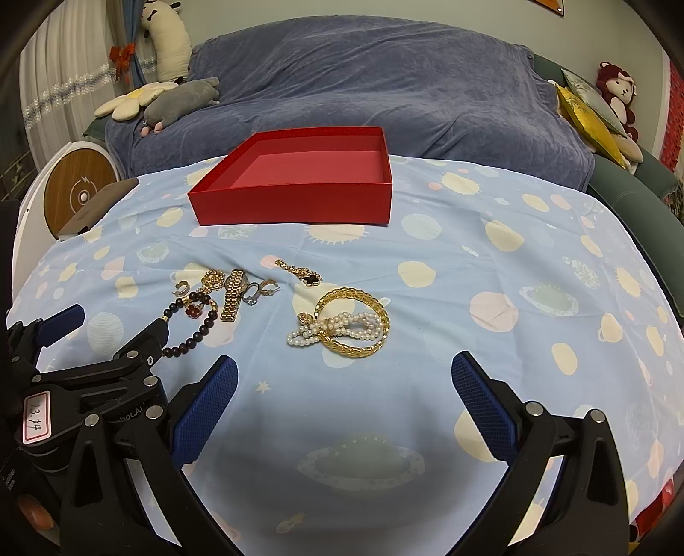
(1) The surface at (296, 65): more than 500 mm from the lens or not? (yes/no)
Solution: Yes
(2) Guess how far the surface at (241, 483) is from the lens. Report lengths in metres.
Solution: 0.116 m
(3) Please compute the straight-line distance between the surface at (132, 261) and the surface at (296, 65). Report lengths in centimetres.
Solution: 121.3 cm
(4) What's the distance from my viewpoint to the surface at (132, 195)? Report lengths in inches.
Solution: 15.8 in
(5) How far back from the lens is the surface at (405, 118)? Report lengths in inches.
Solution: 29.2 in
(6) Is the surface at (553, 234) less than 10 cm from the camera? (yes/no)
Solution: No
